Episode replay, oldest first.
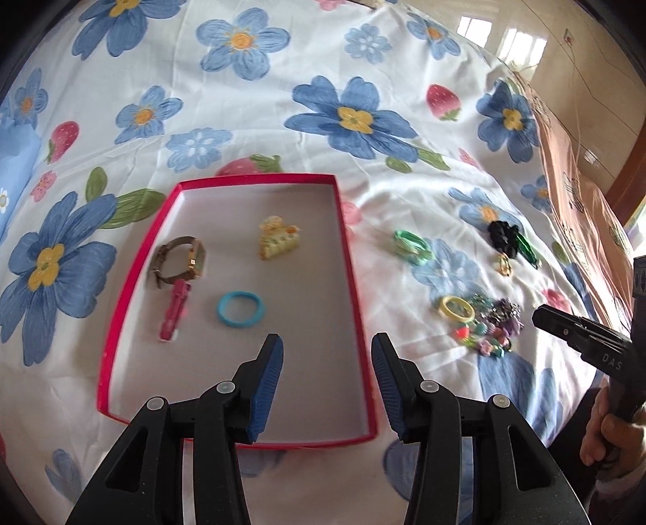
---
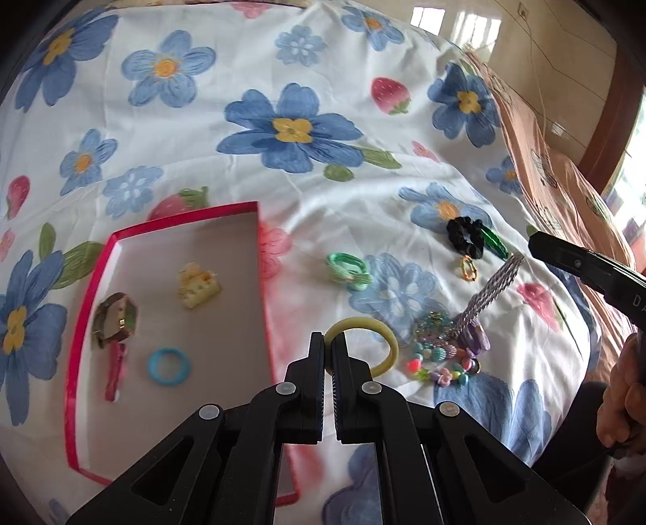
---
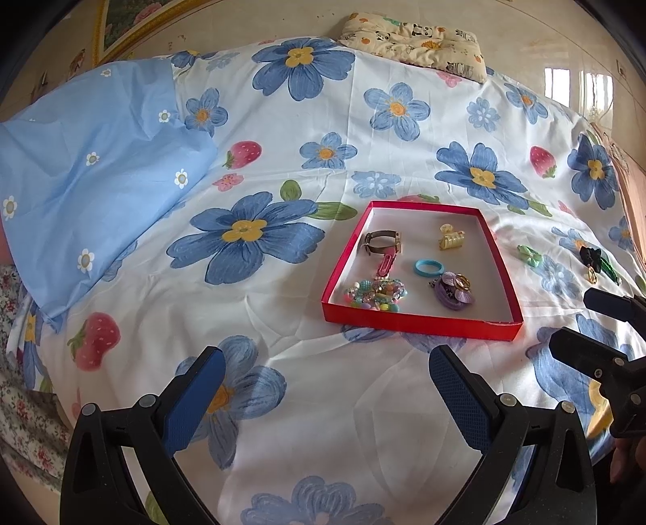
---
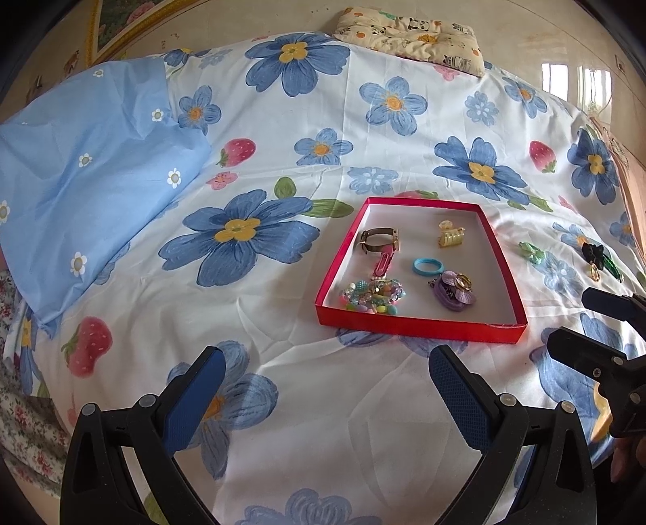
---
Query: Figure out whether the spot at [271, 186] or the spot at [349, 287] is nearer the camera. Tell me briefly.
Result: The spot at [349, 287], by the look of it.
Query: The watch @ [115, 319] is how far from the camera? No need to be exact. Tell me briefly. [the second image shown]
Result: The depth is 17 cm.
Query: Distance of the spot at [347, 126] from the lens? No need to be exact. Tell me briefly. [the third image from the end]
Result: About 45 cm from the camera.
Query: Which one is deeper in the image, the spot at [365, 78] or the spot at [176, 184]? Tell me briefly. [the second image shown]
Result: That's the spot at [365, 78].
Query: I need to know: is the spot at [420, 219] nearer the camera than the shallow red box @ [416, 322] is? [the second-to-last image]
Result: no
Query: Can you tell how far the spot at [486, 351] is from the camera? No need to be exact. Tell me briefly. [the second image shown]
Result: It's roughly 22 cm from the lens.
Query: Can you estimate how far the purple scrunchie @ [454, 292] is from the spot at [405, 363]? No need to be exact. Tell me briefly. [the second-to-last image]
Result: Best guess: 11 cm.
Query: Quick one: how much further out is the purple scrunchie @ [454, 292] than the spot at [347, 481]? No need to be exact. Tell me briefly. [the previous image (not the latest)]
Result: Approximately 13 cm.
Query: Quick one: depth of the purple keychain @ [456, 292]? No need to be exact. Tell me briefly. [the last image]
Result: 24 cm or so.
